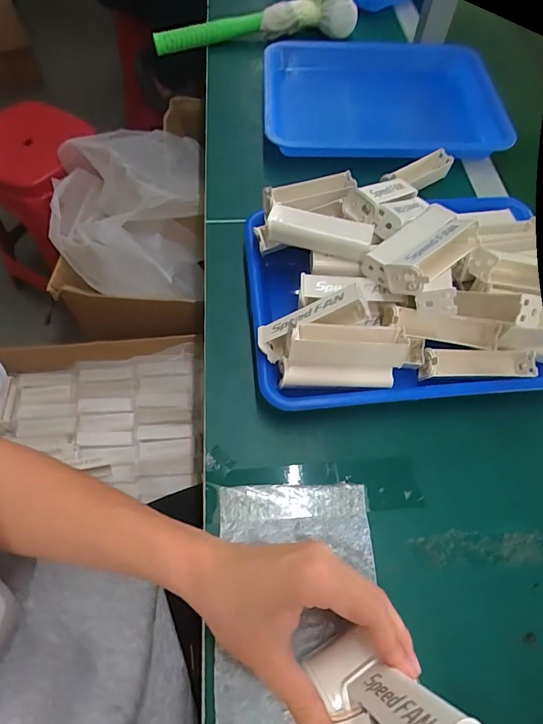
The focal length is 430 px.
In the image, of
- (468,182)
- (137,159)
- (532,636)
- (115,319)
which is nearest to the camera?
(532,636)

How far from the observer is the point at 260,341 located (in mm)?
390

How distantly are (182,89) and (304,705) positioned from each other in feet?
5.33

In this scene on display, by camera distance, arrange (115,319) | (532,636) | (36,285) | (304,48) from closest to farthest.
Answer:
(532,636) < (304,48) < (115,319) < (36,285)

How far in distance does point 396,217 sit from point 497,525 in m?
0.29

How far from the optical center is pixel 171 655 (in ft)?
1.38

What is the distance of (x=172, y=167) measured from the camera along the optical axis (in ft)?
3.46

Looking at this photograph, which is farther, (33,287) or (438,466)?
(33,287)

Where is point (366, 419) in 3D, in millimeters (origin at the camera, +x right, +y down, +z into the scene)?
(88, 53, 402)

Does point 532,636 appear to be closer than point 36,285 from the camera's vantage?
Yes

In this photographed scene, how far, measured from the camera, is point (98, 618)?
40.1 centimetres

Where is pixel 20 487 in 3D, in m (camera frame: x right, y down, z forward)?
(-0.195, 0.097, 0.335)

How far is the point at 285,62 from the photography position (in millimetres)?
673

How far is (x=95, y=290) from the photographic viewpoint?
0.87 meters

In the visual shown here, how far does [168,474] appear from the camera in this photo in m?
0.74

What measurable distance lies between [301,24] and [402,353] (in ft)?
2.34

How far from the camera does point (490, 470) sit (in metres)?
0.38

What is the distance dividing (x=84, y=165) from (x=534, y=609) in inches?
42.38

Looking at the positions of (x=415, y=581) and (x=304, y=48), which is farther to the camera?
(x=304, y=48)

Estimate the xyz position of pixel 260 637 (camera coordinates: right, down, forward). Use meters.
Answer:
(-0.007, 0.172, 0.269)

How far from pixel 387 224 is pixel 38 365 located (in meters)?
0.69

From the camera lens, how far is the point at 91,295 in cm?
85.5

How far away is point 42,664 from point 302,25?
97.3 cm
